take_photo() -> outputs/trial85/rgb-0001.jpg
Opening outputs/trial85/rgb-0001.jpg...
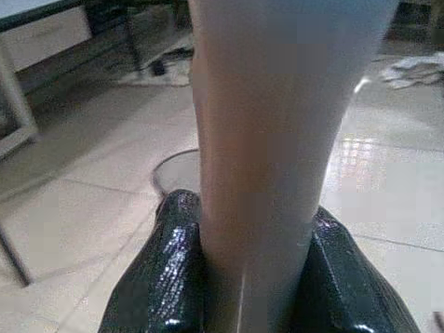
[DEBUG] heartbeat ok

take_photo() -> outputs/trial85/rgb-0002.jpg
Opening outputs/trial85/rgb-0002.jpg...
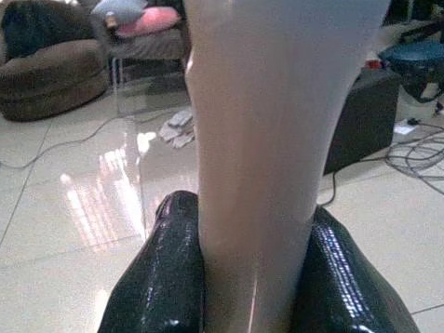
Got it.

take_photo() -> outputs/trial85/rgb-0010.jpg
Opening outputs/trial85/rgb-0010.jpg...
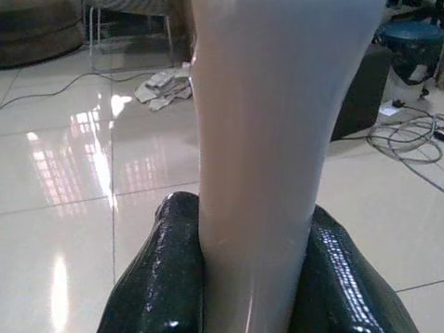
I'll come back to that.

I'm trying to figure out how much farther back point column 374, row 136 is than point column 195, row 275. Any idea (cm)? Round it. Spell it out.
One hundred twenty-eight centimetres

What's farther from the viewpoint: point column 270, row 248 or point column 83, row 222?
Point column 83, row 222

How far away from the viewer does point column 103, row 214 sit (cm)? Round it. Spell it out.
One hundred six centimetres

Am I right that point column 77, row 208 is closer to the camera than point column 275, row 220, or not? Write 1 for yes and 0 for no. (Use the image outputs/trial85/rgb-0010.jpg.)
0

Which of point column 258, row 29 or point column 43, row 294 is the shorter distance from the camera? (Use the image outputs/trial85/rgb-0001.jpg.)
Point column 258, row 29

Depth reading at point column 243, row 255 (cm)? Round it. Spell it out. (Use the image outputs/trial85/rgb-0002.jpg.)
Six centimetres

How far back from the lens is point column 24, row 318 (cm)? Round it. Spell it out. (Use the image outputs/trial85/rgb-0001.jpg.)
Ninety-four centimetres

